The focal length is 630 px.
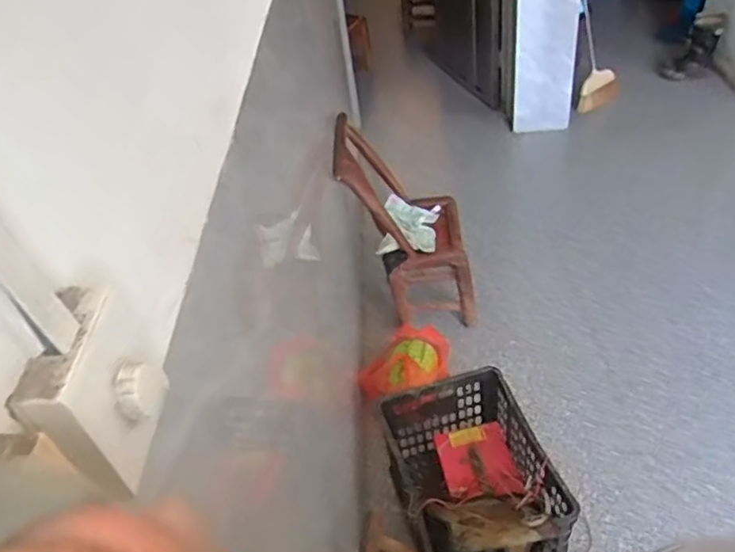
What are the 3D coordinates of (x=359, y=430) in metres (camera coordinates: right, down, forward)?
(-0.020, 0.449, 1.784)

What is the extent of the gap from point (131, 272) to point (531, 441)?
1.428 metres

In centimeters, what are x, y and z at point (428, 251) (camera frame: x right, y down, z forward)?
(20.1, -7.3, 207.4)

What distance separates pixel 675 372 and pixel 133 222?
1.863 metres

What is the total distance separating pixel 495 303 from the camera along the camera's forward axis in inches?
88.54

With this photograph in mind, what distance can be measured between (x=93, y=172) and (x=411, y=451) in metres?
1.354

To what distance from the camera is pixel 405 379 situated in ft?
5.987

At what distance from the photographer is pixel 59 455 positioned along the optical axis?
0.278 metres

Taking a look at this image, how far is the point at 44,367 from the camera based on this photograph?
0.311 m

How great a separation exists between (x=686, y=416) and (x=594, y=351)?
1.205ft

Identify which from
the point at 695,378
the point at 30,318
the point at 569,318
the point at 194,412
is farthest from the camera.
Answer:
the point at 569,318

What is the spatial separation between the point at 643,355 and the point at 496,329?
49.4 centimetres

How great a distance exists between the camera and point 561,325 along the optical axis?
217.2cm

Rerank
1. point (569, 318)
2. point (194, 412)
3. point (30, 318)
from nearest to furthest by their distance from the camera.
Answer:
point (30, 318) → point (194, 412) → point (569, 318)

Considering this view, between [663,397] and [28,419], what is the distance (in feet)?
6.316

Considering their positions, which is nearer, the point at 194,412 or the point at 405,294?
the point at 194,412

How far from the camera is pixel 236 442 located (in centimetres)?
166.2

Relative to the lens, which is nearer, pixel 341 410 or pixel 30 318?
pixel 30 318

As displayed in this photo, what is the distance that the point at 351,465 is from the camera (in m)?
1.732

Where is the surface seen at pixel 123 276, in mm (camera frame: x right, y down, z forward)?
(-183, 3, 495)

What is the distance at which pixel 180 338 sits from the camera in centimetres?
166.4

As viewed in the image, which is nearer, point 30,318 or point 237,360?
point 30,318

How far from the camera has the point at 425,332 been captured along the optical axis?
1.992 m
